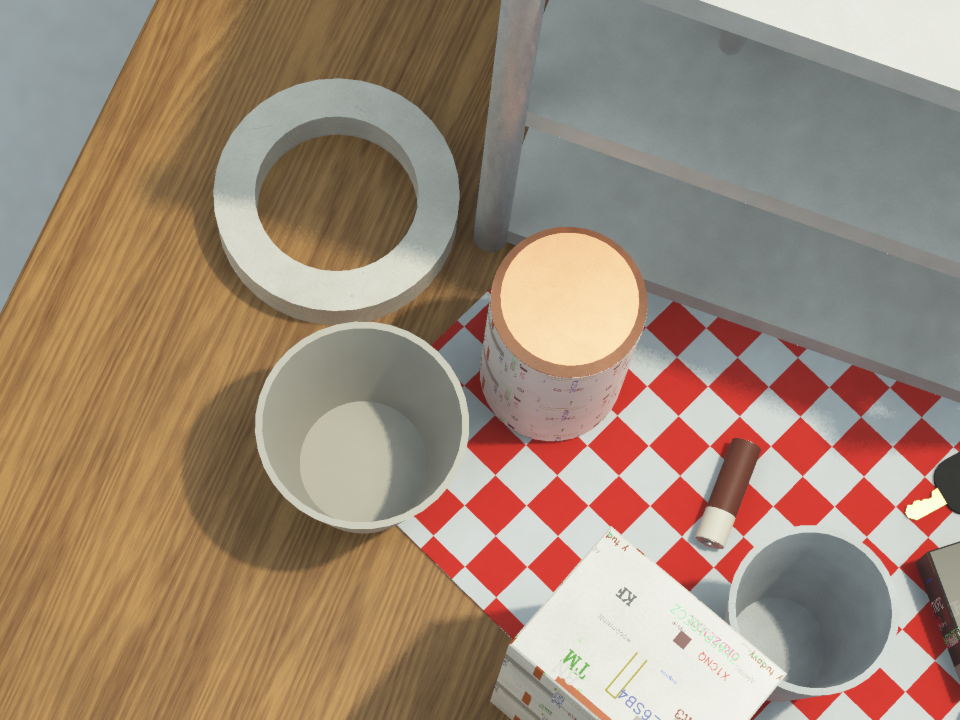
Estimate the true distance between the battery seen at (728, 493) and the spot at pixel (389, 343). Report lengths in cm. 17.2 cm
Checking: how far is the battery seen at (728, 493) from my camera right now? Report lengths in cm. 110.9 cm
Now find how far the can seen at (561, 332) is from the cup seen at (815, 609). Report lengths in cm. 19.1 cm
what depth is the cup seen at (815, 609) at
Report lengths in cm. 109.9 cm
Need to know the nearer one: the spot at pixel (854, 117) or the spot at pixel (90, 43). the spot at pixel (854, 117)
